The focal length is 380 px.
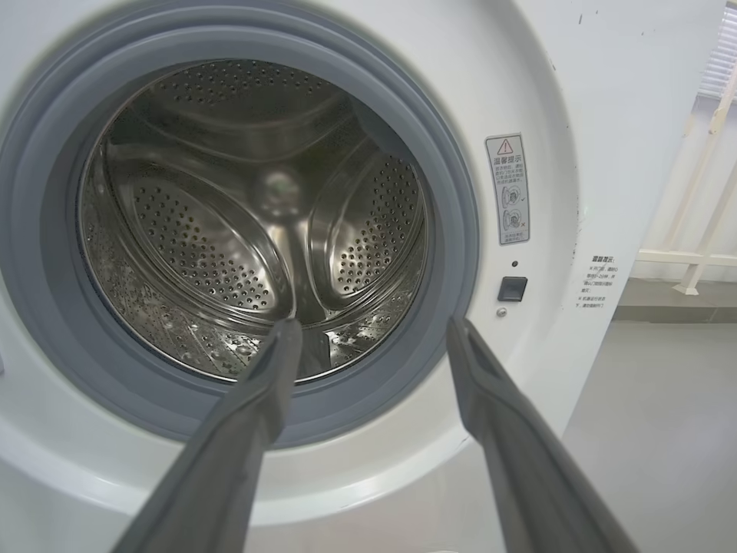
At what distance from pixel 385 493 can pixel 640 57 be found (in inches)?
16.48

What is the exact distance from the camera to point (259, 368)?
8.8cm

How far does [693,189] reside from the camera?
137.2 cm

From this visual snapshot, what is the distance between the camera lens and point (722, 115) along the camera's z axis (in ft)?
4.114

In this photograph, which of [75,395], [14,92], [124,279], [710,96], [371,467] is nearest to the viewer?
[14,92]

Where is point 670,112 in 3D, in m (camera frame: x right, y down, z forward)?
(0.216, -0.118, 0.263)

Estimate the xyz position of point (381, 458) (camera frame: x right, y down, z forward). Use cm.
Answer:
(1.4, 18.6, 37.2)

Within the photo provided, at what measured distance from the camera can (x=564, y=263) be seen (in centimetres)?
30.2

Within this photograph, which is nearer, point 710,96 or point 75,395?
point 75,395

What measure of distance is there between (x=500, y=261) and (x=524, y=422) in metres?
0.256

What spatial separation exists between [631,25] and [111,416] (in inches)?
18.77

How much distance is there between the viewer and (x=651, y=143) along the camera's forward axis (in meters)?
0.269

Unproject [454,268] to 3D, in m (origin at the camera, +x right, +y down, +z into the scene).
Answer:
(0.070, -0.005, 0.300)

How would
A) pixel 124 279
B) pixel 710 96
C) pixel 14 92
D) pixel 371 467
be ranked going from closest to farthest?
pixel 14 92 → pixel 371 467 → pixel 124 279 → pixel 710 96

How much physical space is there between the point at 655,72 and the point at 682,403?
1.100 metres

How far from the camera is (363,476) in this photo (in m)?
0.375

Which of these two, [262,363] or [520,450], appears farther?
[262,363]

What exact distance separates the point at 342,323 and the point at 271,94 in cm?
38.7

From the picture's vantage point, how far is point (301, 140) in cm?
56.1

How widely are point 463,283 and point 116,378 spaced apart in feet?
0.950

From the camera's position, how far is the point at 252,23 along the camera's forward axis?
0.219m

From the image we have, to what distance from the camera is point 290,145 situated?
1.846 ft
